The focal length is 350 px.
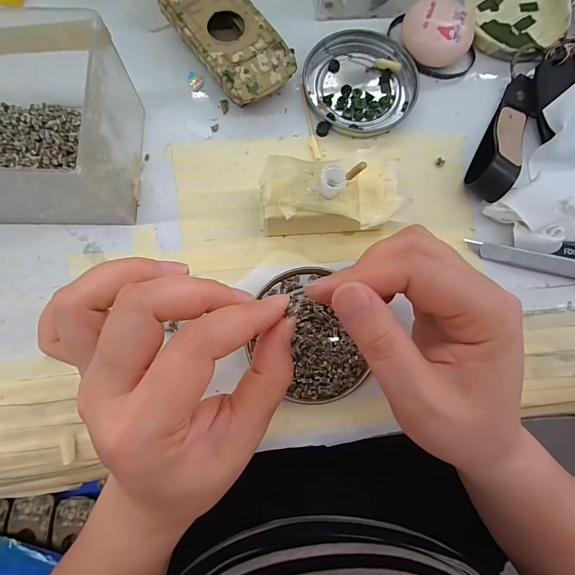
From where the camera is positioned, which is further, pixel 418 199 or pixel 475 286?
pixel 418 199

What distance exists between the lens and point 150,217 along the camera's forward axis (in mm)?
232

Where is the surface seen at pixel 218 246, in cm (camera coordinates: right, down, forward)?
(-4.5, -2.7, 23.1)

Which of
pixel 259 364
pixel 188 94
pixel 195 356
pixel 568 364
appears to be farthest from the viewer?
pixel 188 94

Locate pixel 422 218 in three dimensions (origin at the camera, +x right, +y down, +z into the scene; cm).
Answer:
(9.0, -4.6, 23.6)

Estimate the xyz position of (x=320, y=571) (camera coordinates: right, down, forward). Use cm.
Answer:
(2.2, 19.4, 24.2)

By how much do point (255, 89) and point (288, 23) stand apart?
0.084 m

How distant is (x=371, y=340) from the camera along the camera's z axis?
0.138 metres

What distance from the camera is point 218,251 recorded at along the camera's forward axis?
0.753 feet

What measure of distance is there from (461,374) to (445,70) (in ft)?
0.750

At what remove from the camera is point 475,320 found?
139 millimetres

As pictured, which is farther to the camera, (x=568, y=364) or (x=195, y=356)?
(x=568, y=364)

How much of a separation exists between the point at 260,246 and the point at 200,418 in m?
0.119

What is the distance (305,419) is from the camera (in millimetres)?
212

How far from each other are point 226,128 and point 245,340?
17.3cm

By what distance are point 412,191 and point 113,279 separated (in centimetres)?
19.3

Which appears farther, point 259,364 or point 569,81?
point 569,81

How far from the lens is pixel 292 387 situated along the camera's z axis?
0.687ft

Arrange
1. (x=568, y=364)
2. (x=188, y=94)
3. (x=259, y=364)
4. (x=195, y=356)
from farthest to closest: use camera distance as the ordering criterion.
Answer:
(x=188, y=94)
(x=568, y=364)
(x=259, y=364)
(x=195, y=356)

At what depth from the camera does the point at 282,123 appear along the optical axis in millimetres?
248

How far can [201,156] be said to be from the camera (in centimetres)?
24.1

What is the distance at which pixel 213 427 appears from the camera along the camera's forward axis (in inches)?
5.78

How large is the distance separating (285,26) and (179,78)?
9.1cm
